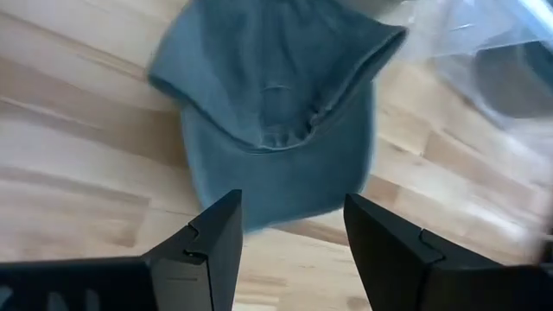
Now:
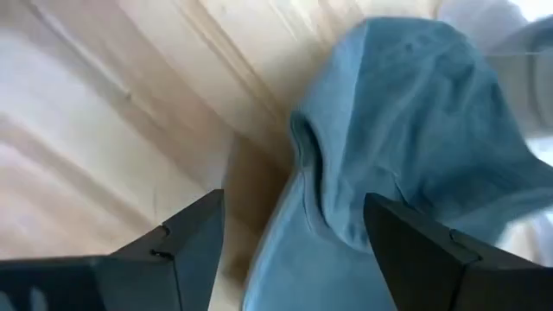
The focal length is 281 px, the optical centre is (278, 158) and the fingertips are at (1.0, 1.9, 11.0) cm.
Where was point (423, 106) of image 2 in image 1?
[280, 29]
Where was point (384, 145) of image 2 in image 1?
[265, 70]
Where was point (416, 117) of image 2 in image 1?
[281, 39]
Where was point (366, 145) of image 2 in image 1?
[245, 79]
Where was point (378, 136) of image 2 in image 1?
[249, 67]
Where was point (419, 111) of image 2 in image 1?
[280, 34]
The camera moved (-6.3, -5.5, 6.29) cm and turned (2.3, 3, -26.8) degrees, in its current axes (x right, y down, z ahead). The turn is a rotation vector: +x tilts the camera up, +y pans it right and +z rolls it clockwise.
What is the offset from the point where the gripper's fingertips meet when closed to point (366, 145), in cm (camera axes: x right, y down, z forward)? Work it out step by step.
Same point in image 1: (245, 79)
Lens distortion: small
With the camera's turn undone = (245, 79) rotated by (-2.3, -3, 26.8) degrees = (267, 81)
Parallax in x = 267 − 366 = -99 px
Pixels from centre = 267 − 278 = -11 px
Depth = (focal length × move right − pixels from centre × move ahead) ÷ parallax = (281 × (-6.3) − (-11) × 6.29) ÷ (-99) = (-1770.3 − (-69.19)) ÷ (-99) = -1701.11 ÷ (-99) = 17.2 cm
Right of the camera = (x − centre x) × depth ÷ focal length = (366 − 278) × 17.2 ÷ 281 = 5.4 cm
Down from the camera = (y − centre y) × depth ÷ focal length = (145 − 158) × 17.2 ÷ 281 = -0.8 cm
Offset = (right, down, depth) − fingertips = (5.4, -0.8, 17.2) − (1.0, 1.9, 11.0) = (4.4, -2.7, 6.2) cm
Would the fingertips close on that exact spot? no
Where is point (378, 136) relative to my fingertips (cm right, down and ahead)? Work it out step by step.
Same point in image 1: (249, 67)
Lens distortion: small
With the camera's turn undone = (249, 67) rotated by (-2.3, -3, 26.8) degrees = (276, 72)
Parallax in x = 276 − 378 = -102 px
Pixels from centre = 276 − 278 = -2 px
Depth = (focal length × move right − pixels from centre × move ahead) ÷ parallax = (281 × (-6.3) − (-2) × 6.29) ÷ (-102) = (-1770.3 − (-12.58)) ÷ (-102) = -1757.72 ÷ (-102) = 17.2 cm
Right of the camera = (x − centre x) × depth ÷ focal length = (378 − 278) × 17.2 ÷ 281 = 6.1 cm
Down from the camera = (y − centre y) × depth ÷ focal length = (136 − 158) × 17.2 ÷ 281 = -1.3 cm
Offset = (right, down, depth) − fingertips = (6.1, -1.3, 17.2) − (1.0, 1.9, 11.0) = (5.1, -3.2, 6.2) cm
Would the fingertips close on that exact spot? no
